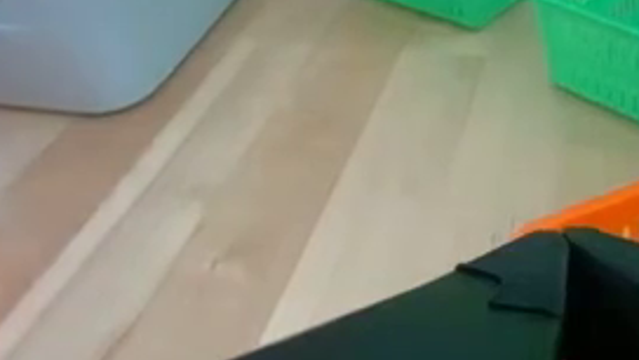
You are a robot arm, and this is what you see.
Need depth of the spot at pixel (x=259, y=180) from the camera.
Somewhere near 0.367 m.
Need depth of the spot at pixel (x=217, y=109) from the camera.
Somewhere near 0.413 m.
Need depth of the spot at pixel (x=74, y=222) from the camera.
Somewhere near 0.363 m.
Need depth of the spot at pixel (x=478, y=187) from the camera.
Somewhere near 0.344 m.
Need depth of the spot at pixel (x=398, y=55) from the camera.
Somewhere near 0.433 m.
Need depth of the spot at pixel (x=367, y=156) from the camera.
Somewhere near 0.370 m.
